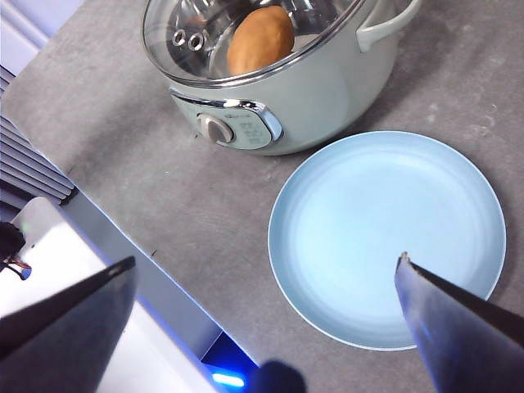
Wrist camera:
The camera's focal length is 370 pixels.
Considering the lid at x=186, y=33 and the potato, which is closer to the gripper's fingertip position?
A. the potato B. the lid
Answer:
A.
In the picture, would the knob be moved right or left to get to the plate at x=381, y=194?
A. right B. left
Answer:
A.
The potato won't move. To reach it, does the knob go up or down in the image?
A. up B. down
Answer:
A.
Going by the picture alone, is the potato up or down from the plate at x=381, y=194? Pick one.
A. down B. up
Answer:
B.
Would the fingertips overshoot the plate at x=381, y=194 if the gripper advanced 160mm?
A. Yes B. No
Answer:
B.
